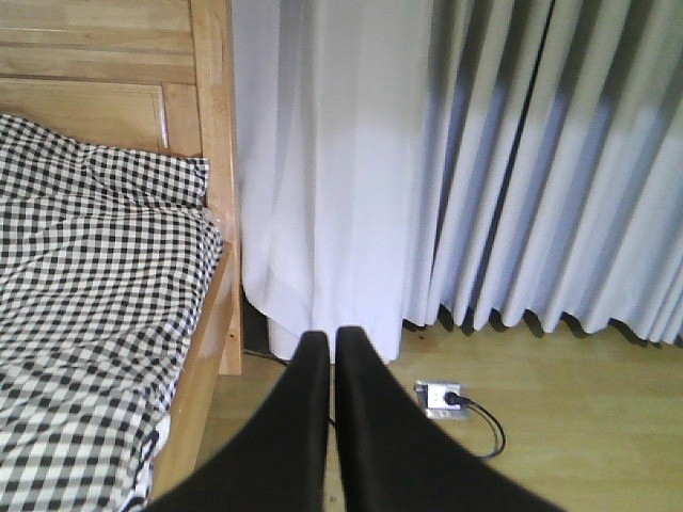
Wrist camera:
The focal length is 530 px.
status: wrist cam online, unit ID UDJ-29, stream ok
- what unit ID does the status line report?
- UDJ-29
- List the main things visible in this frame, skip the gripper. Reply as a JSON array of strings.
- ["bed", "checkered bedding", "curtain", "floor", "floor outlet", "black cable"]
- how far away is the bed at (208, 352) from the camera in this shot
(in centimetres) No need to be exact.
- 96 cm.
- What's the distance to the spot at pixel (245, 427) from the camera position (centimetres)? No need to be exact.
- 8 cm, roughly.
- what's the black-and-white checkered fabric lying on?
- the wooden bed
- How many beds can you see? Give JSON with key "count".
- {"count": 1}
